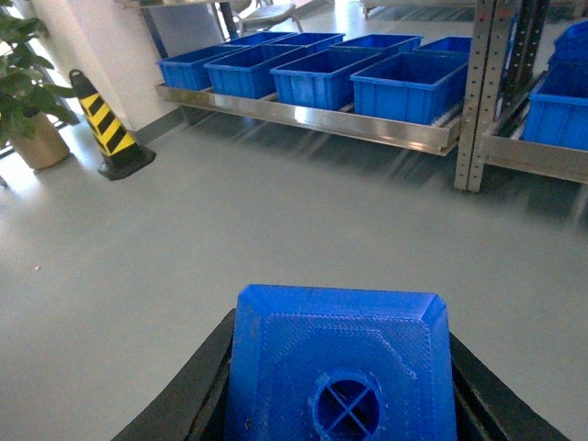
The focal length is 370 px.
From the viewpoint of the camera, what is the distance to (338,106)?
1689mm

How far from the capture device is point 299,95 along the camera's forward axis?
175.3 cm

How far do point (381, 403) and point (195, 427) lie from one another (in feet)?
0.10

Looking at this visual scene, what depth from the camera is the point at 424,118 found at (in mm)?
1400

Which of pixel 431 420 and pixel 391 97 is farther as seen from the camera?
pixel 391 97

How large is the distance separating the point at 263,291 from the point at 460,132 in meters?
1.56

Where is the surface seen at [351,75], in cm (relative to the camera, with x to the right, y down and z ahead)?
(19.8, -62.5, 150.4)

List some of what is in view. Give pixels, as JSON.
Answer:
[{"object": "potted plant", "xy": [28, 87]}]

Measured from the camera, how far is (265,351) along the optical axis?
68 mm

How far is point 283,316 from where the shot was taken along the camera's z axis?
0.07 metres

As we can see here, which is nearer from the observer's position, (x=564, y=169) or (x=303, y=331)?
(x=303, y=331)

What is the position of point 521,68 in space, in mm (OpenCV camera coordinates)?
(1043, -768, 1755)

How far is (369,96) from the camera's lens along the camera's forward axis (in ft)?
4.92

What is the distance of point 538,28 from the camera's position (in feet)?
5.37

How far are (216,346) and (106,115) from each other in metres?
2.61

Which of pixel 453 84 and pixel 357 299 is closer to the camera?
pixel 357 299

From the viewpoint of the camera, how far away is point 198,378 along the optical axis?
0.06 meters
